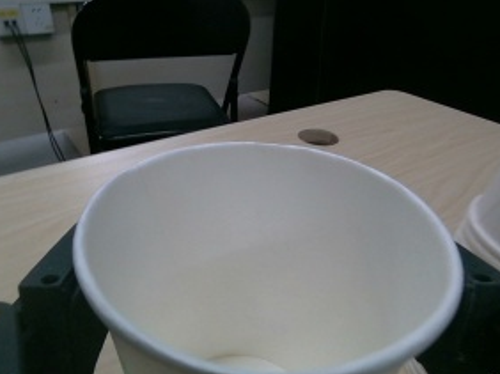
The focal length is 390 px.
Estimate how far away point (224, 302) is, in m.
0.112
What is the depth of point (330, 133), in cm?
47.9
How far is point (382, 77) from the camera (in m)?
1.220
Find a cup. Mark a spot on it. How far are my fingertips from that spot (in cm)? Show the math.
Where the fingertips would meet: pixel (242, 236), depth ≈ 11.4 cm
Cup: pixel (268, 261), depth ≈ 10.3 cm
Ahead = object depth - fingertip depth = 10.3 - 11.4 = -1.1 cm
Right of the fingertips ≈ 0.6 cm
Down from the fingertips ≈ 0.6 cm
Distance = √(ahead² + right² + down²) = √((-1.1)² + 0.6² + 0.6²) = 1.4 cm
